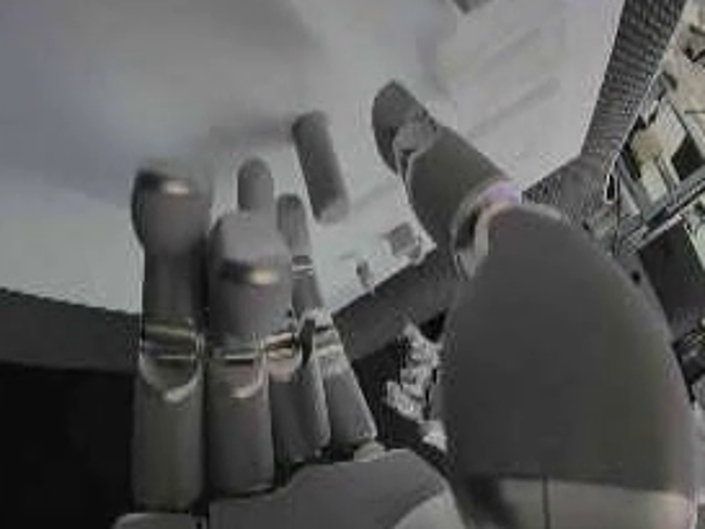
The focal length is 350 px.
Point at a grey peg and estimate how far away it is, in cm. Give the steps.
Location: (321, 156)
Endpoints: (305, 113), (335, 220)
Size in the image = sqrt((335 - 305)^2 + (220 - 113)^2) = 111 px
Physical size ≈ 4.8 cm
Depth = focal length * physical size / size in the image = 350 * 4.8 / 111 = 15.1 cm
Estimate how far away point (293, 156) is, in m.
0.18
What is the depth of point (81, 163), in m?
0.12
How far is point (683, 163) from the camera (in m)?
1.09
